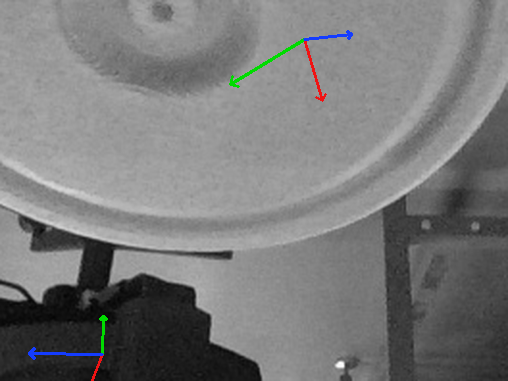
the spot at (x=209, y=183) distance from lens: 6.8 cm
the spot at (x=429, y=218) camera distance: 125.8 cm
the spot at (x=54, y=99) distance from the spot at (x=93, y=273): 120.7 cm
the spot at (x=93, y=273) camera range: 124.3 cm
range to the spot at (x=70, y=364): 96.1 cm
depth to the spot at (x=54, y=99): 6.6 cm
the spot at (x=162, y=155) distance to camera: 6.7 cm
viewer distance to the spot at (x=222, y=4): 6.5 cm
